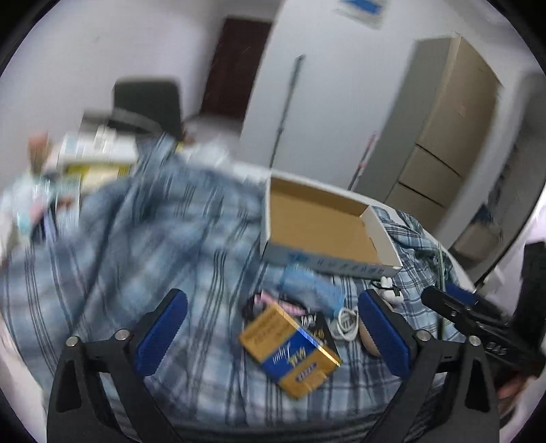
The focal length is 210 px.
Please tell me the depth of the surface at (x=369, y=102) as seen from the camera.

1151 mm

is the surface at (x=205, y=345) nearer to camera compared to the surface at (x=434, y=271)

yes

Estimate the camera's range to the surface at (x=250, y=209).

344 mm

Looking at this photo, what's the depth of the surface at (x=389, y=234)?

452 mm

